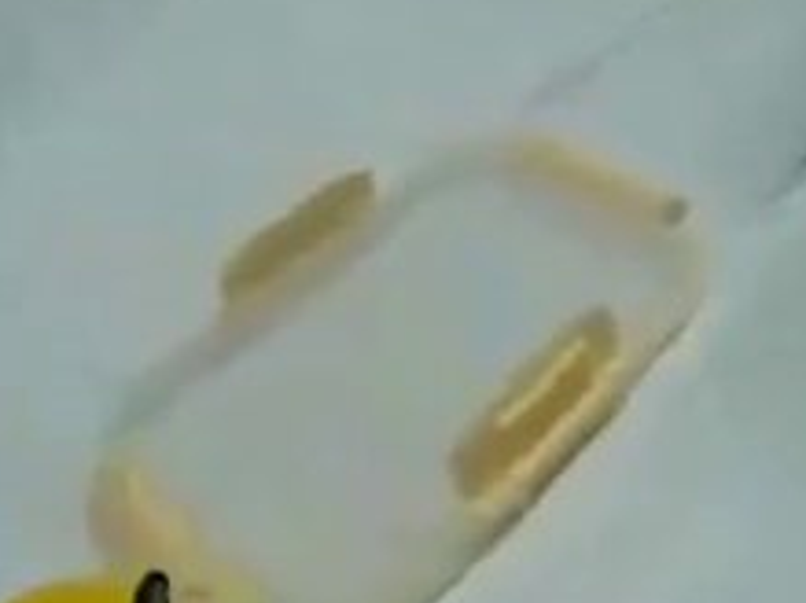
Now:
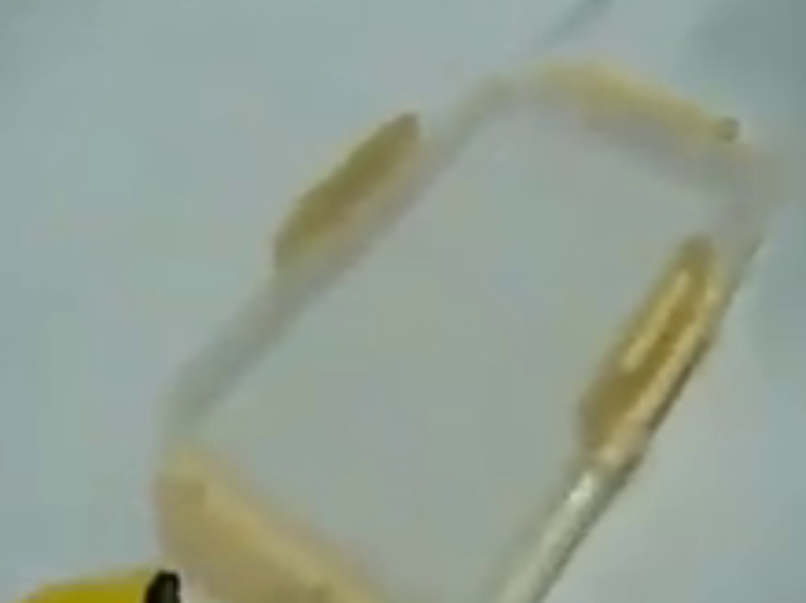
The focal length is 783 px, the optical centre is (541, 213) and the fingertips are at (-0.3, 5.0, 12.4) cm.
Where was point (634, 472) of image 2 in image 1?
[521, 519]
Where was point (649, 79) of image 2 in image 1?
[607, 157]
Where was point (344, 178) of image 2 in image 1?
[292, 227]
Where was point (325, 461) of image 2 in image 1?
[240, 480]
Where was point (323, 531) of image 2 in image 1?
[226, 541]
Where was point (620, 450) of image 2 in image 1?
[498, 501]
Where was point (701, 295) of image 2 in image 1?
[601, 364]
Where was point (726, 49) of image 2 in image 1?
[697, 130]
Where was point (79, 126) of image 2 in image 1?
[90, 150]
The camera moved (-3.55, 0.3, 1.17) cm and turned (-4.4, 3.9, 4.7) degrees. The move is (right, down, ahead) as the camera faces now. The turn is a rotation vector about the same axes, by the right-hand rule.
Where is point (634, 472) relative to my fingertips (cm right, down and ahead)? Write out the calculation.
In image 1: (521, 519)
Lens distortion: noticeable, but triangulation still works here
Corrected for the turn = (521, 519) rotated by (4.4, -3.9, -4.7) degrees = (491, 455)
Disparity in x = 491 - 634 = -143 px
Pixels from centre = 491 - 541 = -50 px
Depth = (focal length * move right - pixels from centre * move ahead) / disparity = (783 * (-3.55) - (-50) * 1.17) / (-143) = (-2779.65 - (-58.5)) / (-143) = -2721.15 / (-143) = 19.0 cm
Right of the camera: about 2.4 cm
Down from the camera: about 6.6 cm
Offset = (right, down, depth) - fingertips = (2.4, 6.6, 19.0) - (-0.3, 5.0, 12.4) = (2.7, 1.6, 6.6) cm
If I closed now, would that point be between the fingertips? no
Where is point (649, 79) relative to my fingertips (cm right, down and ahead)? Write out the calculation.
In image 1: (607, 157)
Lens distortion: small
Corrected for the turn = (607, 157) rotated by (4.4, -3.9, -4.7) degrees = (547, 93)
Disparity in x = 547 - 649 = -102 px
Pixels from centre = 547 - 541 = 6 px
Depth = (focal length * move right - pixels from centre * move ahead) / disparity = (783 * (-3.55) - 6 * 1.17) / (-102) = (-2779.65 - 7.02) / (-102) = -2786.67 / (-102) = 27.3 cm
Right of the camera = (x - centre x) * depth / focal length = (649 - 541) * 27.3 / 783 = 3.8 cm
Down from the camera = (y - centre y) * depth / focal length = (79 - 213) * 27.3 / 783 = -4.7 cm
Offset = (right, down, depth) - fingertips = (3.8, -4.7, 27.3) - (-0.3, 5.0, 12.4) = (4.1, -9.7, 14.9) cm
If I closed now, would that point be between the fingertips? no
